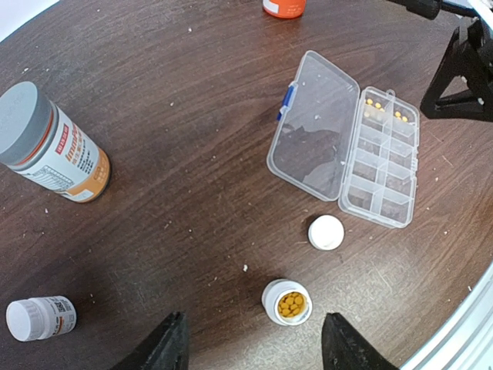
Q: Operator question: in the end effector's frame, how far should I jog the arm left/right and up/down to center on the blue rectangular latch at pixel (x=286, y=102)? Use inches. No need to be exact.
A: Right 1 in; up 3 in
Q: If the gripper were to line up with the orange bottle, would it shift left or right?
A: Right
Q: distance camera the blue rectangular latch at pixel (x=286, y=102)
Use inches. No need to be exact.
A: About 7 in
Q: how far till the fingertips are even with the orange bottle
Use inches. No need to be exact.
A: About 10 in
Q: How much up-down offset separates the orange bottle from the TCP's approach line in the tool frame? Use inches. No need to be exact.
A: Up 7 in
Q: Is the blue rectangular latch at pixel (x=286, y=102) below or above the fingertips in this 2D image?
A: Above
